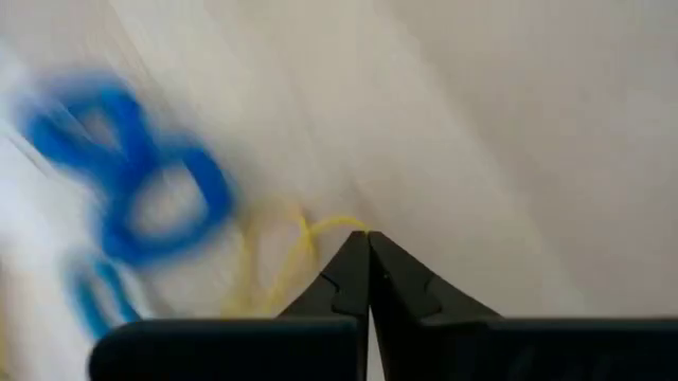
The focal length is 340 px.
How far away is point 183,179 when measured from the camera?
14.1cm

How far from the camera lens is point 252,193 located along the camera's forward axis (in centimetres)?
13.8

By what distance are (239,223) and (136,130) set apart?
2.37 inches

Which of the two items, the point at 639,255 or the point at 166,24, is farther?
the point at 166,24

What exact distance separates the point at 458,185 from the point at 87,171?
0.500 feet

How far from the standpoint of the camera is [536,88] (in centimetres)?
12.9

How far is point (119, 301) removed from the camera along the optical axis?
0.463 feet

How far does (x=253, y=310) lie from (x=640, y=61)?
0.173 meters

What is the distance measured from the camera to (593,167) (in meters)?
0.125

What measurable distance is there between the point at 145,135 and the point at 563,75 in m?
0.167

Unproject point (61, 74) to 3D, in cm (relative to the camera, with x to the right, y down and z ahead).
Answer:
(-12.1, -5.0, 15.0)

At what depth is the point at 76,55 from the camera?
0.150m

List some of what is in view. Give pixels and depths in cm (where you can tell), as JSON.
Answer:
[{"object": "thin yellow rubber band", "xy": [291, 255]}, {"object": "blue coil", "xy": [139, 191], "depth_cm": 14.3}]

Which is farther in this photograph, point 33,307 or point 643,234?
point 33,307

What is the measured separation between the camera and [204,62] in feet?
0.471

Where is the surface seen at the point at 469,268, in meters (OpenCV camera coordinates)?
(0.049, 0.030, 0.128)

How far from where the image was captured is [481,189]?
129mm
